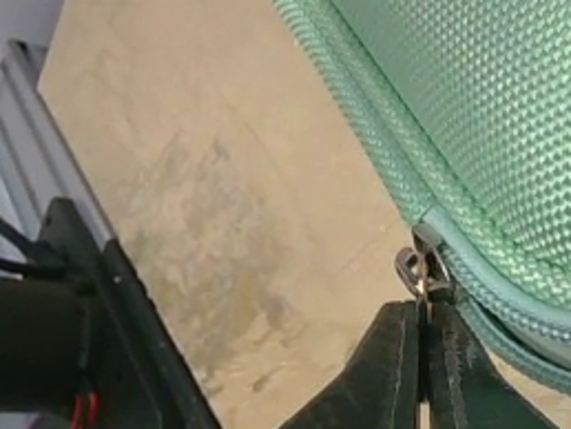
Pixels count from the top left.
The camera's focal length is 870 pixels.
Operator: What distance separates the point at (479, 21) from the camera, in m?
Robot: approx. 0.114 m
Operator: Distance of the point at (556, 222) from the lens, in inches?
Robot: approx. 4.1 in
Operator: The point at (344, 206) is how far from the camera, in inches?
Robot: approx. 11.6 in
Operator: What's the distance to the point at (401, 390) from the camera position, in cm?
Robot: approx. 10.0 cm
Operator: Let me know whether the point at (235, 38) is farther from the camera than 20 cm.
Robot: yep
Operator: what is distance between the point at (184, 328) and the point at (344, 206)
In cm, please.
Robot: approx. 11.6 cm
